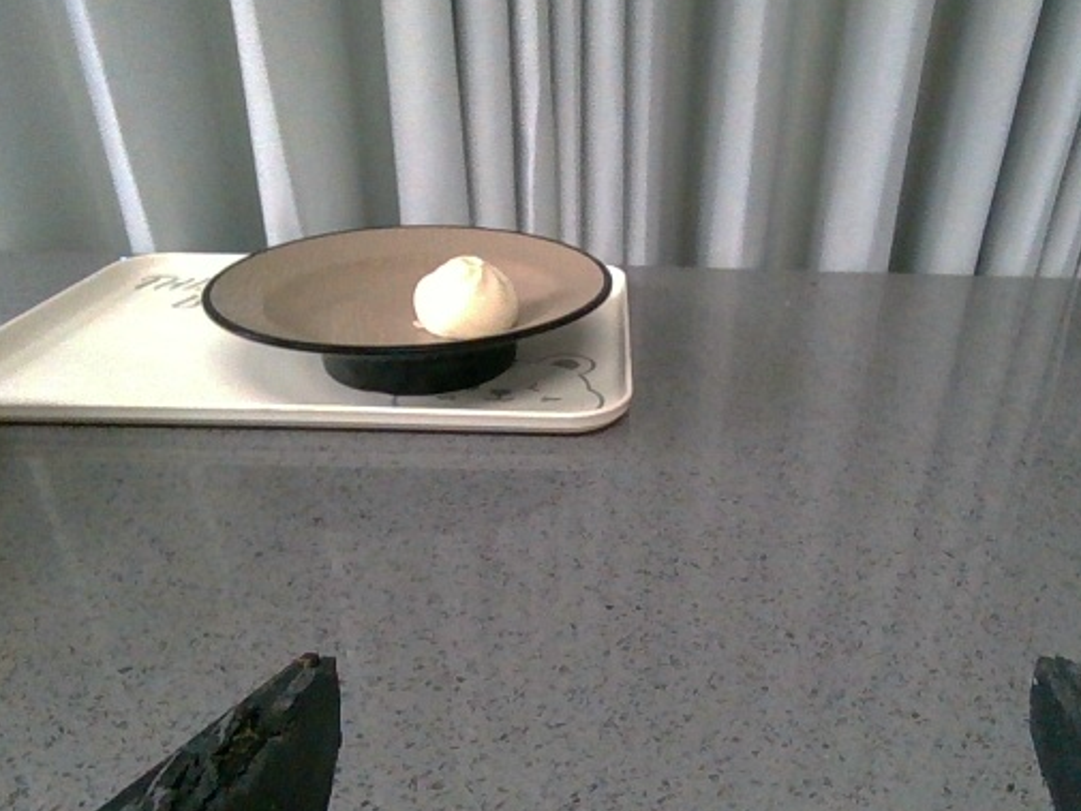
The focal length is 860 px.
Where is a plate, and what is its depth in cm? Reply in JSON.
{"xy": [328, 296], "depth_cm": 52.2}
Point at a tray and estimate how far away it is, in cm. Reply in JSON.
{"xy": [118, 349], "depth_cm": 52.6}
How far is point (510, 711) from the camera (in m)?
0.27
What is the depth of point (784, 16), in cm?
61.2
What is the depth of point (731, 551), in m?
0.35
